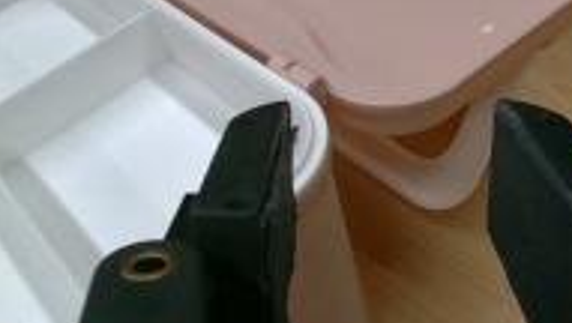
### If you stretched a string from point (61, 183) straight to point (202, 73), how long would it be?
roughly 5.9 cm

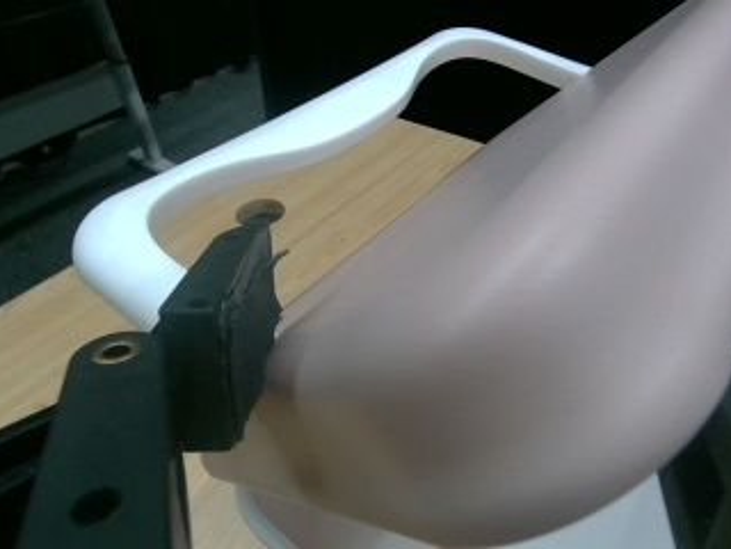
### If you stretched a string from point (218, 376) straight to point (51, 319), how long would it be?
roughly 40.3 cm

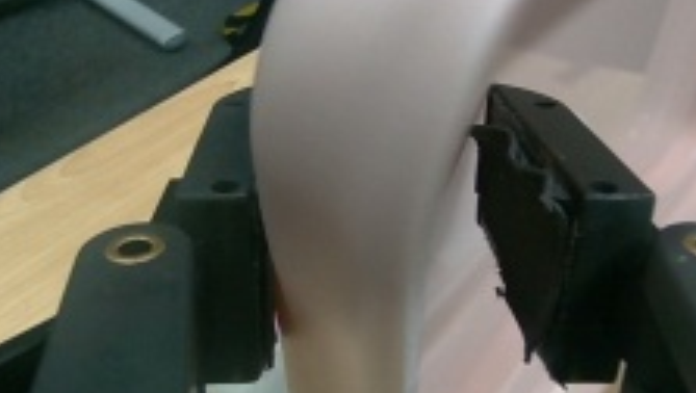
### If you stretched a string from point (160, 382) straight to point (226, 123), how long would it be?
roughly 5.3 cm

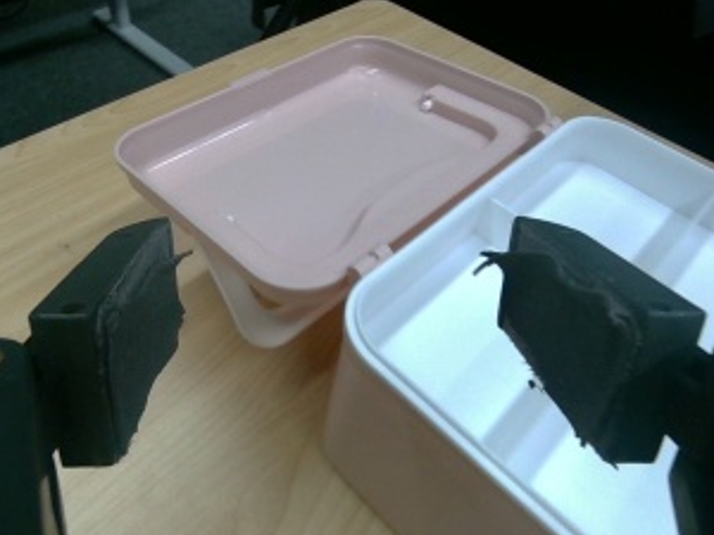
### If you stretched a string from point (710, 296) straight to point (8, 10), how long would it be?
roughly 215.6 cm

